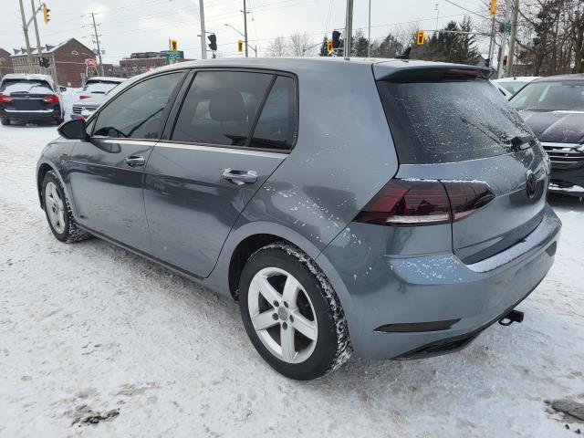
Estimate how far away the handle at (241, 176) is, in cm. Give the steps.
Opposite edges: (221, 175), (257, 178)
Physical span: about 15.7 cm
Span in pixels = sqrt((257 - 221)^2 + (178 - 175)^2) = 36 px
Focal length: about 440 px
Depth = focal length * physical span / span in pixels = 440 * 15.7 / 36 = 191.9 cm
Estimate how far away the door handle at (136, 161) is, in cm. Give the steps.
Opposite edges: (124, 162), (145, 160)
Physical span: about 11.6 cm
Span in pixels = sqrt((145 - 124)^2 + (162 - 160)^2) = 21 px
Depth = focal length * physical span / span in pixels = 440 * 11.6 / 21 = 243.0 cm
